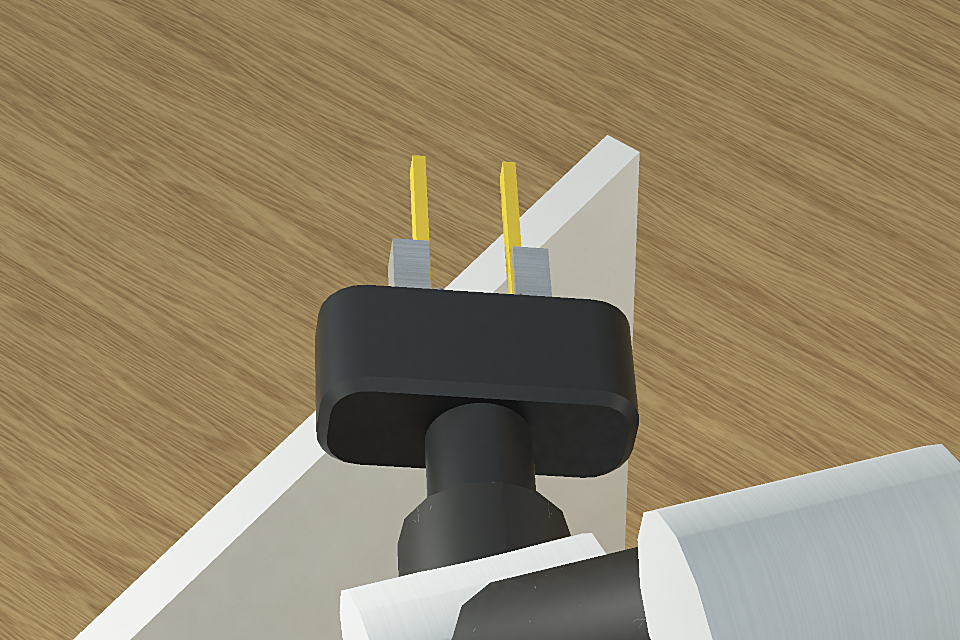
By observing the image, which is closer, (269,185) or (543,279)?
(543,279)

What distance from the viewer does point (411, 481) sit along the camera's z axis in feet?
5.795

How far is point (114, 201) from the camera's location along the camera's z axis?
297.8 cm

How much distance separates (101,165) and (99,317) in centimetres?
17.1

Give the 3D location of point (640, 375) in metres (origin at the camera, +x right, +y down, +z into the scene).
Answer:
(0.127, 0.044, 2.847)

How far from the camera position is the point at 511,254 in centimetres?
157.9

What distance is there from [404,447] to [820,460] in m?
1.313

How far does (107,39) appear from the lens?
10.197ft

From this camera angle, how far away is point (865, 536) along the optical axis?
1155 mm

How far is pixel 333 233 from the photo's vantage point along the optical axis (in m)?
2.952

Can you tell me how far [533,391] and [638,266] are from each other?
143.8 centimetres

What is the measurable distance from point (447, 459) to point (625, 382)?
8.8cm

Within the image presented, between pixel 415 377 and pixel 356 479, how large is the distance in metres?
0.236

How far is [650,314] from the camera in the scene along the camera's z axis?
2.890 meters

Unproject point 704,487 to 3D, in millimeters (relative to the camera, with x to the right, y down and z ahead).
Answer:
(172, 129, 2770)

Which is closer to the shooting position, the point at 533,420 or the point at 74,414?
the point at 533,420

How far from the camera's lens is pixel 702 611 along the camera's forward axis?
1.143 meters

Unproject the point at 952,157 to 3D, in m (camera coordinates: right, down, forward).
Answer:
(0.393, -0.135, 3.006)

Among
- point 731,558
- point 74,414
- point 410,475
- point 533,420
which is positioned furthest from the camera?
point 74,414

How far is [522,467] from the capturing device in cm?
147.2

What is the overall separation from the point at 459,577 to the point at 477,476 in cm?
7.4

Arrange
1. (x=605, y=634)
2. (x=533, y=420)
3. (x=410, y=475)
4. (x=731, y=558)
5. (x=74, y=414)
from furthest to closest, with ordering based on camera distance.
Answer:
(x=74, y=414) → (x=410, y=475) → (x=533, y=420) → (x=605, y=634) → (x=731, y=558)
